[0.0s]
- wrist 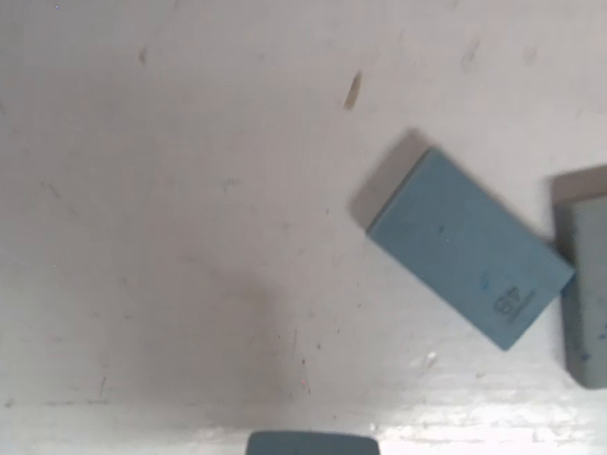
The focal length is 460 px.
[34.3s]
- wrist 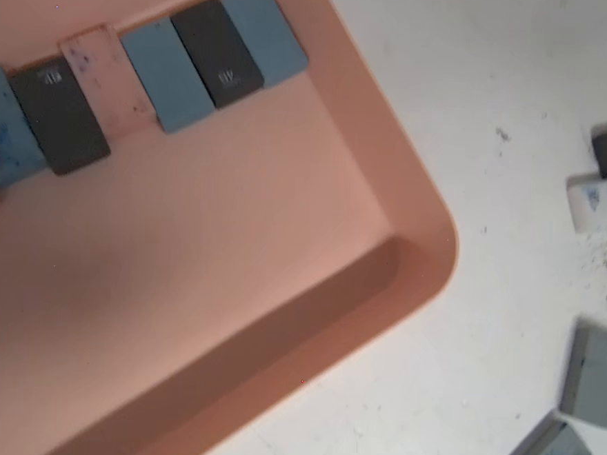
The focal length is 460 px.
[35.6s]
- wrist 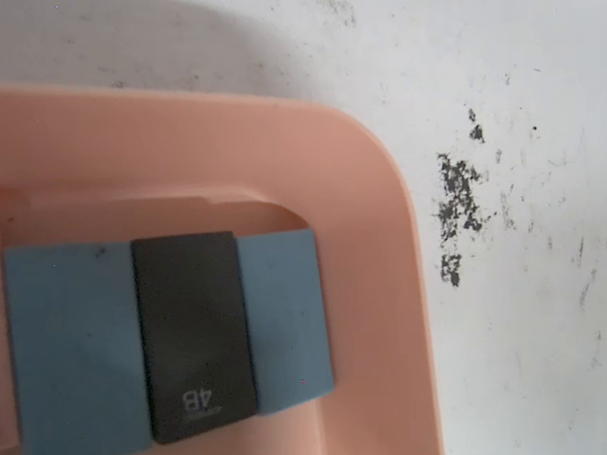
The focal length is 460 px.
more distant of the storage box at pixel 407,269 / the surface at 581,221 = The surface at 581,221.
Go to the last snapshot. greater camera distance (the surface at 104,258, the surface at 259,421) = The surface at 259,421.
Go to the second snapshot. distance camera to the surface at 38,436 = 188 millimeters.
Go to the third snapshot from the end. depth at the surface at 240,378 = 122 millimeters.
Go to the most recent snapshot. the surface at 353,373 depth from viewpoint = 126 millimeters.
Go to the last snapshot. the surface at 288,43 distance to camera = 149 millimeters.
